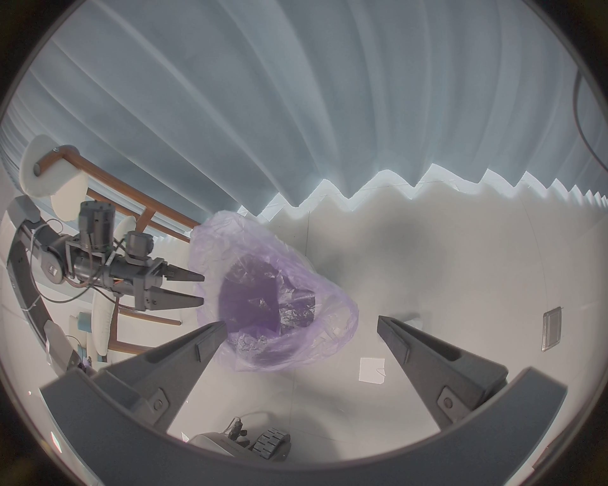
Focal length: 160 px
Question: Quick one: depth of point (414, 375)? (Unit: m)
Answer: 0.055 m

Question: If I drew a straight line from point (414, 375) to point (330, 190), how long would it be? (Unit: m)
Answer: 0.621 m

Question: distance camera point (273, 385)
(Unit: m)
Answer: 0.413 m

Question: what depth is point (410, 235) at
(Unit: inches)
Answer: 17.3 in

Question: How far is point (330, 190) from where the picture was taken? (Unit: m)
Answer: 0.614 m

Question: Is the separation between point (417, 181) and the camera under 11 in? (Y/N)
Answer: N

